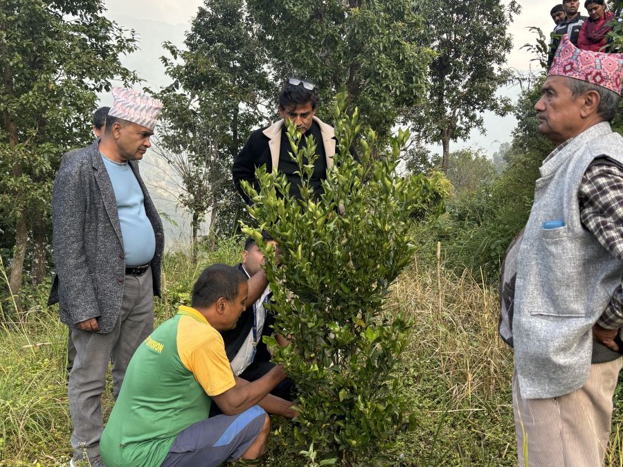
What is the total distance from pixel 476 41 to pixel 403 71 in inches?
358

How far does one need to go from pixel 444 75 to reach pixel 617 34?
18638 mm

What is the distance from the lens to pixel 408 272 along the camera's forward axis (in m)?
6.19

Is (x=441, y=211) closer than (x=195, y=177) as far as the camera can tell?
Yes

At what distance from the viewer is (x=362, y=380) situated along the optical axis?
89.9 inches

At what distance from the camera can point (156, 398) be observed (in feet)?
8.53

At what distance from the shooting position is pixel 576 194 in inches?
68.4

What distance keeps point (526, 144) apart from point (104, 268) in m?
5.20

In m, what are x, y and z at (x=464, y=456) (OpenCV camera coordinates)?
(0.91, 1.33, 3.34)

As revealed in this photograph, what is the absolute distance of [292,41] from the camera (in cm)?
1430

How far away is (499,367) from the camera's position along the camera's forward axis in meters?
4.06

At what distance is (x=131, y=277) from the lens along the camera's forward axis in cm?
330

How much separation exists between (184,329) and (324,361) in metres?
0.67

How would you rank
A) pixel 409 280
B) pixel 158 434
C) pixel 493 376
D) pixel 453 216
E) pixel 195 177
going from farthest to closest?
pixel 195 177 → pixel 453 216 → pixel 409 280 → pixel 493 376 → pixel 158 434

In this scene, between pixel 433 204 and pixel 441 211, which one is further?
pixel 433 204

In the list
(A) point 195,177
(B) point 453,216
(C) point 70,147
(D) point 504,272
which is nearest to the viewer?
(D) point 504,272

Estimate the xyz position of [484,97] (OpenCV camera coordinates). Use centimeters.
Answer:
(706, -557, 2291)

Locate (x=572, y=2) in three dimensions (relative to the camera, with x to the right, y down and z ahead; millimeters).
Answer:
(3008, -2661, 6444)

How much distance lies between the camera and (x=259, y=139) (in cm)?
387

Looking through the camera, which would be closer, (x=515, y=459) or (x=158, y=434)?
(x=158, y=434)

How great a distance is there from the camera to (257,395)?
8.62ft

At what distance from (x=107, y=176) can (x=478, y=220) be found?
18.5 ft

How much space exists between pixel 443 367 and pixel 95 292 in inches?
98.9
